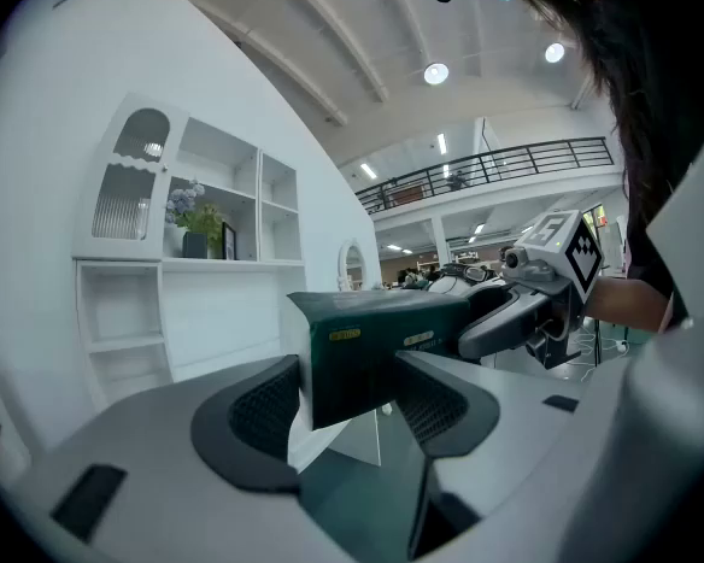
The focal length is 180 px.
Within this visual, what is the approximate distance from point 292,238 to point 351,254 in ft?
3.771

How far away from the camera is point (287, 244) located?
1.095m

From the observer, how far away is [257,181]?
79.6 centimetres

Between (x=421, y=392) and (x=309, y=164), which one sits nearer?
(x=421, y=392)

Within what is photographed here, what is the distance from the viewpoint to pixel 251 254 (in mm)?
820

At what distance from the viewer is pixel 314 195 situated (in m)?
1.624

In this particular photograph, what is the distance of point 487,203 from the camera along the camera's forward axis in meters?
3.254

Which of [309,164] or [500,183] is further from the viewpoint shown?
[500,183]

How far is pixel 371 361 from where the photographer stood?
0.111m

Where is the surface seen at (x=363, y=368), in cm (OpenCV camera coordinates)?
(0.7, 5.5, 11.1)

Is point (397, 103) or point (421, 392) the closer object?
point (421, 392)

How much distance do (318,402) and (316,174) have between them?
6.648 feet

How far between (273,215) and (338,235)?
985 millimetres

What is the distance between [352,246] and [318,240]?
538 mm

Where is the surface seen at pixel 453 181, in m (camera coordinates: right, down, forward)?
(2.474, -2.356, 3.675)

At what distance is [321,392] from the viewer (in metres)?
0.104

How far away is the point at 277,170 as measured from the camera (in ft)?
3.191
